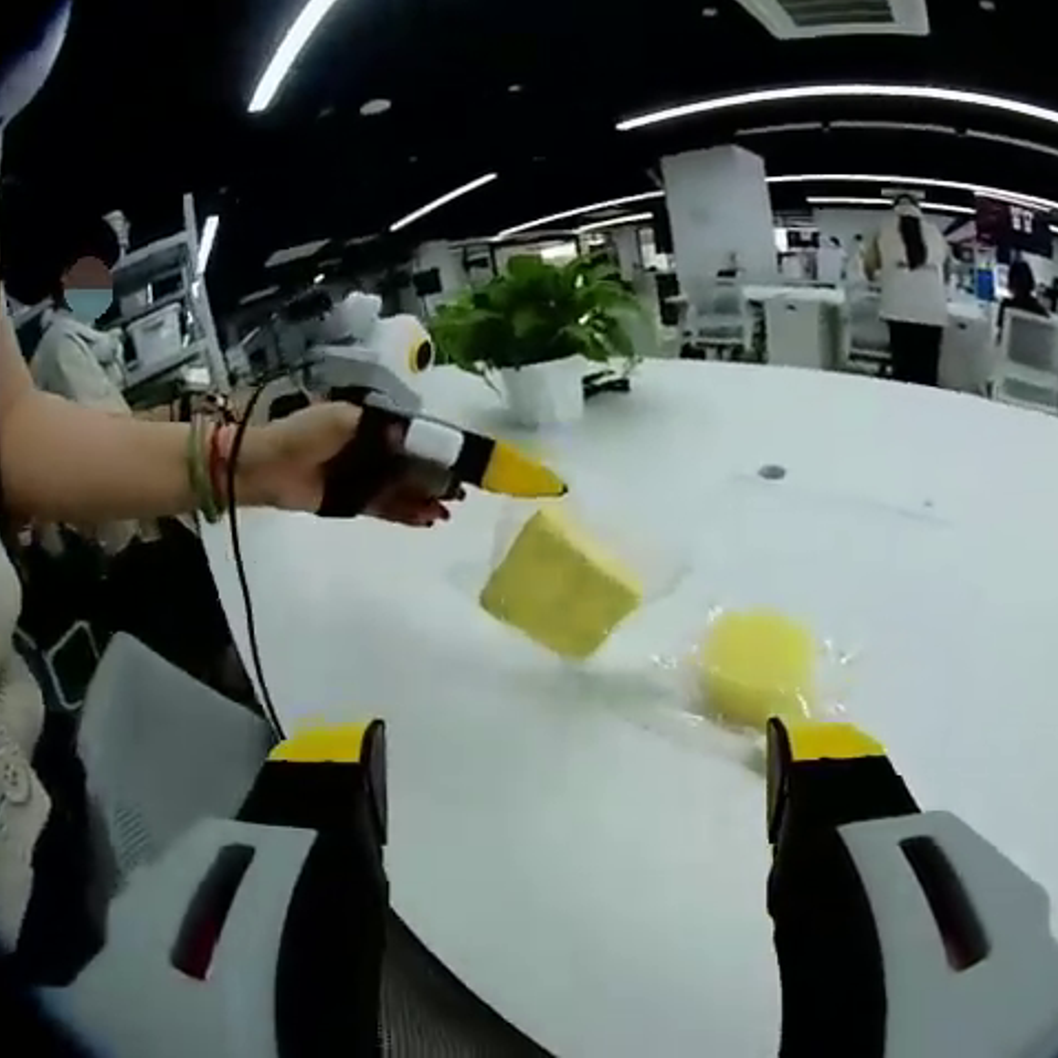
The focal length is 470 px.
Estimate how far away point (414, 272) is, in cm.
542.1
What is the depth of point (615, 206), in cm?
503.1
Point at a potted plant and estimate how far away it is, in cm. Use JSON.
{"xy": [535, 330], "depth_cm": 73.3}
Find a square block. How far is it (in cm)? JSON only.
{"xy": [557, 582], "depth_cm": 29.4}
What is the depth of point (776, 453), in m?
0.62
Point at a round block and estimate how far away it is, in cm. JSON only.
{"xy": [756, 661], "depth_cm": 27.8}
